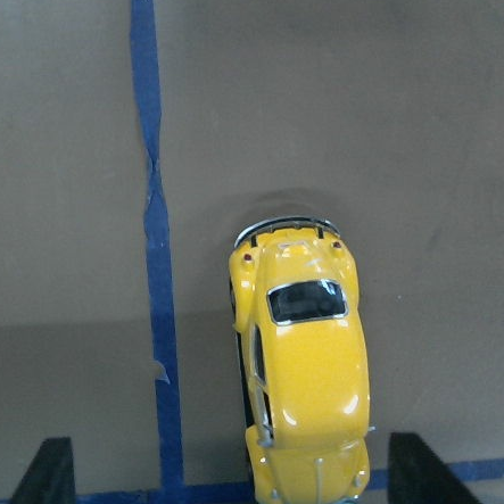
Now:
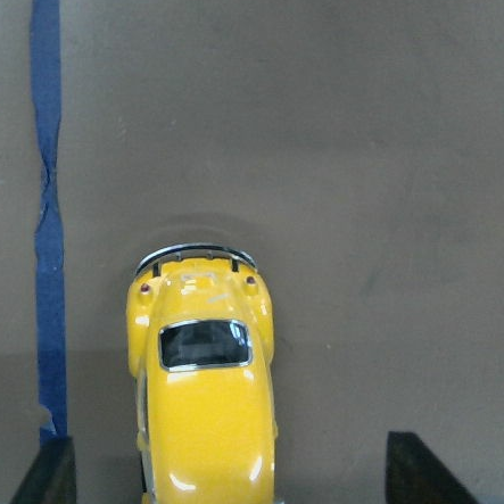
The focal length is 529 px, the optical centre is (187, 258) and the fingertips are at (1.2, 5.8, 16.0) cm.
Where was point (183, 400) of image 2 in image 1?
[292, 348]
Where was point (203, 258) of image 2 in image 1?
[291, 228]
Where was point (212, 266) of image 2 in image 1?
[302, 235]
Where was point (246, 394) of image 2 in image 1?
[343, 340]
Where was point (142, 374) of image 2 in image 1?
[253, 329]
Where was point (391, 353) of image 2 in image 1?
[453, 300]
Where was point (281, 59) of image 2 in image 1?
[351, 49]
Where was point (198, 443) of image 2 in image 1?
[307, 382]
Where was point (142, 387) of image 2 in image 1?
[254, 339]
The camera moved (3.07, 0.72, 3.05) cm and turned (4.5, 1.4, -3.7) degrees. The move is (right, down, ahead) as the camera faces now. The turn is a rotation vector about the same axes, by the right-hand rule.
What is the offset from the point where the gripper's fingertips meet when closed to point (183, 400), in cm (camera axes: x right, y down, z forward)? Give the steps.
In image 1: (292, 348)
Lens distortion: small
Without the rotation = (292, 348) rotated by (-4.5, -1.4, 3.7) degrees = (273, 397)
Disparity in x = 273 - 183 = 90 px
Pixels from centre = 273 - 187 = 86 px
Depth = (focal length * move right - pixels from centre * move ahead) / disparity = (529 * 3.07 - 86 * 3.05) / 90 = (1624.03 - 262.3) / 90 = 1361.73 / 90 = 15.1 cm
Right of the camera = (x - centre x) * depth / focal length = (183 - 187) * 15.1 / 529 = -0.1 cm
Down from the camera = (y - centre y) * depth / focal length = (400 - 258) * 15.1 / 529 = 4.1 cm
From the fingertips = (right, down, depth) - fingertips = (-0.1, 4.1, 15.1) - (1.2, 5.8, 16.0) = (-1.3, -1.7, -0.9) cm
Between the fingers? no
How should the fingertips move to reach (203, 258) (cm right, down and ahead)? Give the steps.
In image 1: (291, 228)
Lens distortion: small
Without the rotation = (291, 228) rotated by (-4.5, -1.4, 3.7) degrees = (278, 276)
Disparity in x = 278 - 203 = 75 px
Pixels from centre = 278 - 187 = 91 px
Depth = (focal length * move right - pixels from centre * move ahead) / disparity = (529 * 3.07 - 91 * 3.05) / 75 = (1624.03 - 277.55) / 75 = 1346.48 / 75 = 18.0 cm
Right of the camera = (x - centre x) * depth / focal length = (203 - 187) * 18.0 / 529 = 0.5 cm
Down from the camera = (y - centre y) * depth / focal length = (258 - 258) * 18.0 / 529 = 0.0 cm
From the fingertips = (right, down, depth) - fingertips = (0.5, 0.0, 18.0) - (1.2, 5.8, 16.0) = (-0.7, -5.8, 2.0) cm
Between the fingers? no
